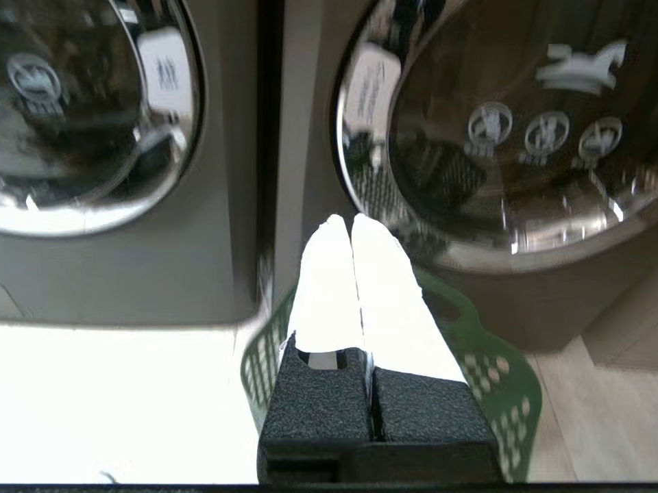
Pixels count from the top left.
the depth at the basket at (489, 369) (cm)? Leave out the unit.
70.8

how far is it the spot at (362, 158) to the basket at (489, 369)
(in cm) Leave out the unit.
38.6

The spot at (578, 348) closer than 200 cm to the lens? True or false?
True.

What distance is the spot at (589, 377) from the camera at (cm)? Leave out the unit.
103.0

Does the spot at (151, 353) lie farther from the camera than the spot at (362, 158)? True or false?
True.

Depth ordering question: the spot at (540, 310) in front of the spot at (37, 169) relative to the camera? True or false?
False.

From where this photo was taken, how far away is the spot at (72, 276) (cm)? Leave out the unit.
78.5

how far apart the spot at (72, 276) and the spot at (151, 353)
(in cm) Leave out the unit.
22.6

